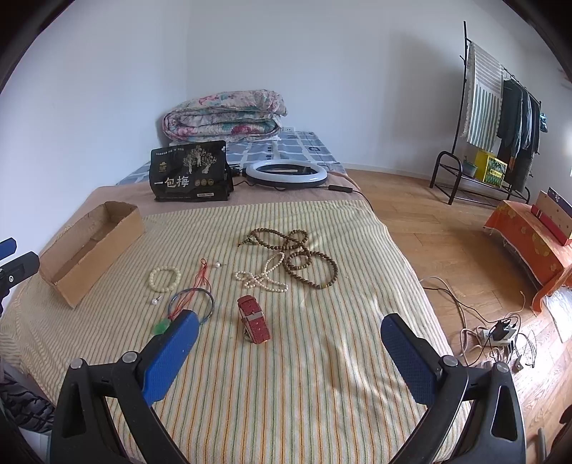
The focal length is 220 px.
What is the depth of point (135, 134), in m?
0.83
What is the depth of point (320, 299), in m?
0.30
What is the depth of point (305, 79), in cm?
130.7
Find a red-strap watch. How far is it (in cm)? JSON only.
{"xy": [254, 319], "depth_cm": 22.3}
